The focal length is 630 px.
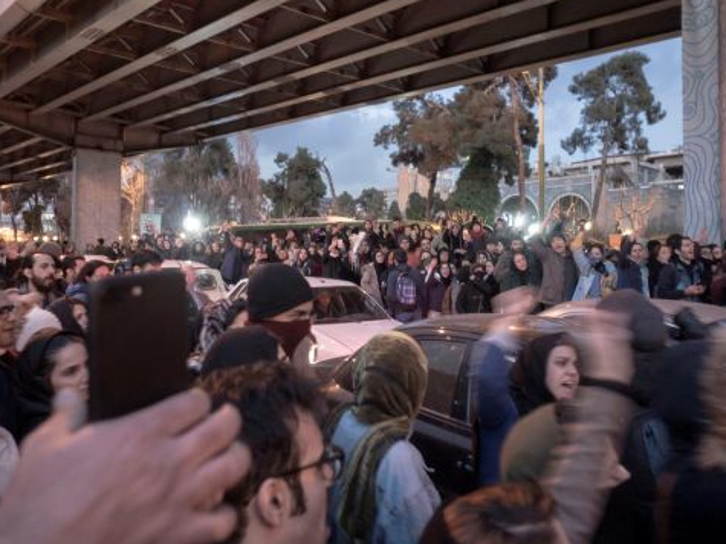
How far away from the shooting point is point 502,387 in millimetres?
3356

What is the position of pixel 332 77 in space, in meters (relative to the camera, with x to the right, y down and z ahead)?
(-0.99, -6.39, 20.62)

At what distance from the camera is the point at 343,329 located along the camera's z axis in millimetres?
7761

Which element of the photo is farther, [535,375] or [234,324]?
[234,324]

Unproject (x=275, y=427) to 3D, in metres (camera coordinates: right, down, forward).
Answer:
(-0.20, 0.36, 1.46)

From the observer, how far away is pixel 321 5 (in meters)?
14.4

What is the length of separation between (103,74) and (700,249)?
18.6 m

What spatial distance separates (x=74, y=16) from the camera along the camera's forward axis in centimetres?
1625

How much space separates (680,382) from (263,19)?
1625 centimetres

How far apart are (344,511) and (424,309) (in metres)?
8.87

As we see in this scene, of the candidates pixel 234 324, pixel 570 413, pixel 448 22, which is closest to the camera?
pixel 570 413

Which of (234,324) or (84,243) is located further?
(84,243)

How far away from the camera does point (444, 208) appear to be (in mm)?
40376

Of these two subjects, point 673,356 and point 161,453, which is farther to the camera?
point 673,356

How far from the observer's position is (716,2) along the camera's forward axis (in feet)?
35.5

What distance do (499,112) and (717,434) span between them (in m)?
36.1

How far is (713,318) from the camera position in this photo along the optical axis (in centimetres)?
485

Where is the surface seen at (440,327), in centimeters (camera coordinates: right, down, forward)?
(59, 42, 472)

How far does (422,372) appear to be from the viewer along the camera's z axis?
2556mm

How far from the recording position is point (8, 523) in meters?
0.74

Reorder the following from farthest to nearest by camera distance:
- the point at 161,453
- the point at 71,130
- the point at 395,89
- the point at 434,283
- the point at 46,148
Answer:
the point at 46,148 > the point at 71,130 > the point at 395,89 > the point at 434,283 > the point at 161,453

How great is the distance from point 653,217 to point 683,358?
38.5 m

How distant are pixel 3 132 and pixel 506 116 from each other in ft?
84.9
